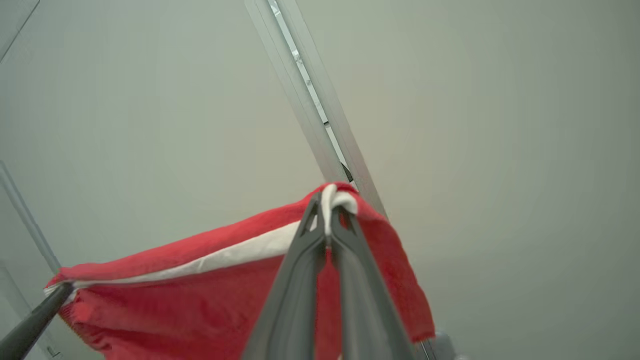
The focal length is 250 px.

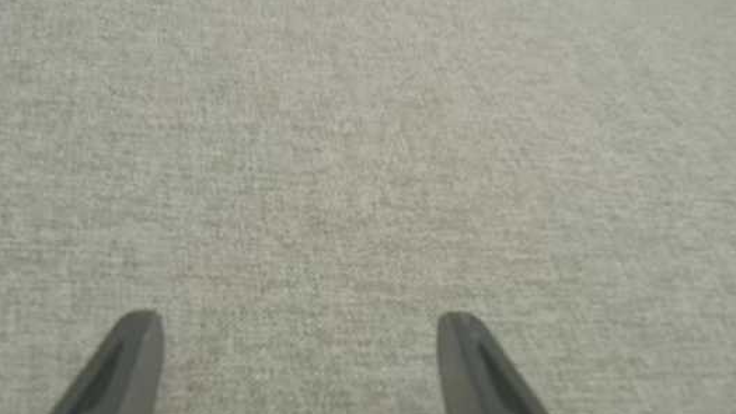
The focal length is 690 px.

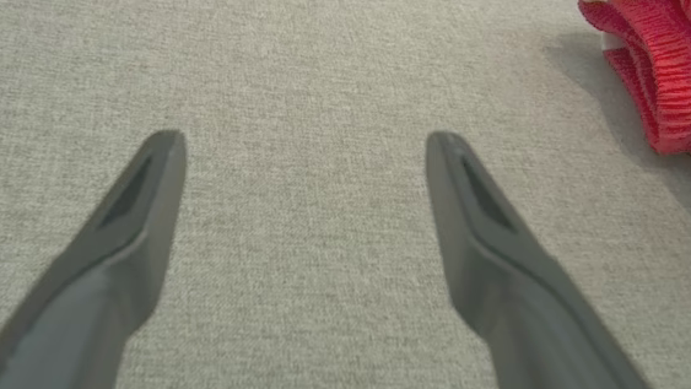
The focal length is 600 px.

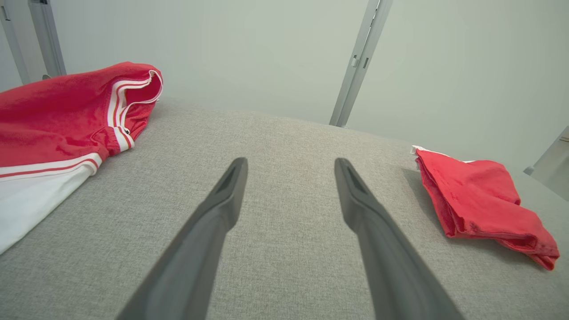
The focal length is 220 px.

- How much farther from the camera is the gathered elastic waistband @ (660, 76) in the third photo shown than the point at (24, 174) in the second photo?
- 5.4 inches
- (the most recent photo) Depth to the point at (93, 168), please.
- 8.5 inches
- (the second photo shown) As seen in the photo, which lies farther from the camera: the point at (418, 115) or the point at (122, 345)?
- the point at (418, 115)
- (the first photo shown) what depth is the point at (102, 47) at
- 16.8 inches
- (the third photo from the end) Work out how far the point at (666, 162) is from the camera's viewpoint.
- 7.4 inches
